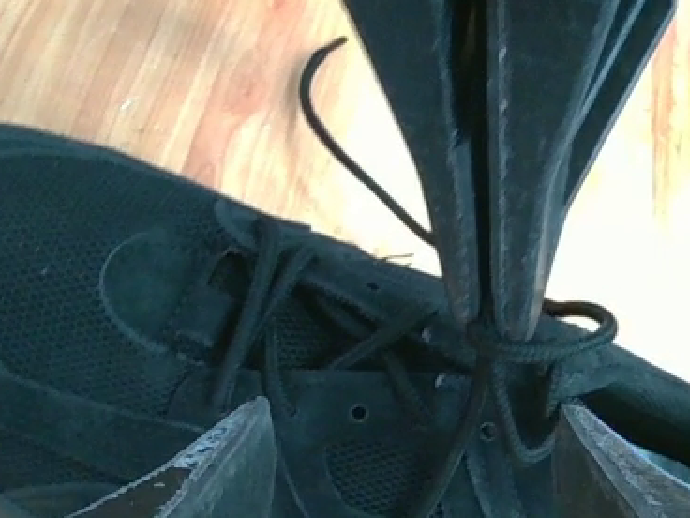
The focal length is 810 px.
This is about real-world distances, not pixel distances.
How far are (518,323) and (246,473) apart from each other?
0.06 meters

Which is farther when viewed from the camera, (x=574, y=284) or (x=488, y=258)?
(x=574, y=284)

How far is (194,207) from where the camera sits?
19.8cm

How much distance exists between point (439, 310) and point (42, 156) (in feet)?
0.32

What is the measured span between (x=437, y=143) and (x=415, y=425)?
0.241 feet

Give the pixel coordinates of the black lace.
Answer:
(550, 340)

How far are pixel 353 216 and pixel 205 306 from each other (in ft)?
0.40

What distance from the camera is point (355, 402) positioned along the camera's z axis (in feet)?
0.61

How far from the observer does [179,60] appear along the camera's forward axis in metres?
0.30

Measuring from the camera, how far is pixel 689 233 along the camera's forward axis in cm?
38.1

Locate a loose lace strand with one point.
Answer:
[419,507]

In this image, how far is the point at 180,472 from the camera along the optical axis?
4.24 inches

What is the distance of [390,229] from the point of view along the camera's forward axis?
308 mm

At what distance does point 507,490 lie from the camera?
0.587ft

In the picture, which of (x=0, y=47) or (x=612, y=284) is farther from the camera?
(x=612, y=284)

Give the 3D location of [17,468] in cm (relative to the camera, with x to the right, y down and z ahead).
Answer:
(-7.3, 4.7, 18.4)

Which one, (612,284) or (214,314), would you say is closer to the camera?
(214,314)

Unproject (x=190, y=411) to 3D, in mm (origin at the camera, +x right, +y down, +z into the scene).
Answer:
(-34, 34, 182)

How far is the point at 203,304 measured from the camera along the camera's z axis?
0.19m
